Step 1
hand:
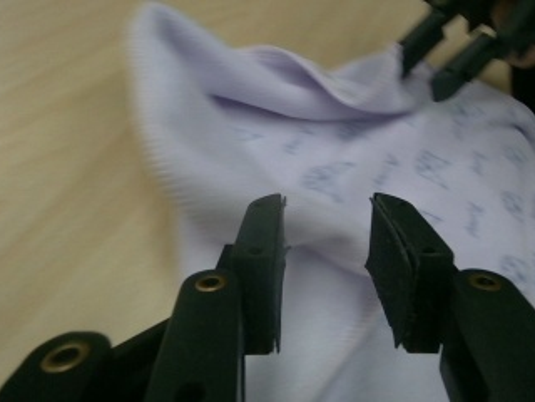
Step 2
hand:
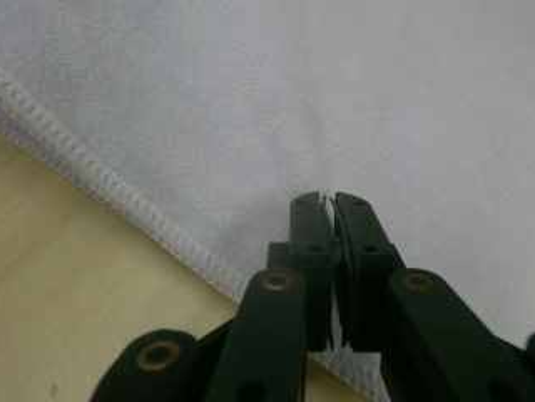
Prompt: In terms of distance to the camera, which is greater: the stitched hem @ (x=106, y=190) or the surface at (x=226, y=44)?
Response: surface at (x=226, y=44)

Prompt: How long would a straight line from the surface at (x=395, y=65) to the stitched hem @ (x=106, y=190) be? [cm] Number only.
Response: 14.3

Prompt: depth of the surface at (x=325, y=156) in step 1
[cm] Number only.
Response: 21.3

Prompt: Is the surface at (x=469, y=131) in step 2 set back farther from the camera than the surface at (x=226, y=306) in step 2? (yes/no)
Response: yes

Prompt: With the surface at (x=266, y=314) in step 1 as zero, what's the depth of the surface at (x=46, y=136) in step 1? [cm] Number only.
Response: 11.7

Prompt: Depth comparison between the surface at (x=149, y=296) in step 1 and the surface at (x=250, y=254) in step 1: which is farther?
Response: surface at (x=149, y=296) in step 1

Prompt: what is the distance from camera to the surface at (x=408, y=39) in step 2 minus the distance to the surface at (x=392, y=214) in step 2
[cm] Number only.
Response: 4.4

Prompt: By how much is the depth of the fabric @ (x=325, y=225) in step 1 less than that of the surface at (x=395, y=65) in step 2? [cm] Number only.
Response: 2.3

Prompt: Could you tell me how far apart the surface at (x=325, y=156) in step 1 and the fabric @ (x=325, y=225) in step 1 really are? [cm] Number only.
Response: 7.4

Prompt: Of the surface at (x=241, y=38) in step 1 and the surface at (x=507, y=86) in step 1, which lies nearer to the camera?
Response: surface at (x=241, y=38) in step 1

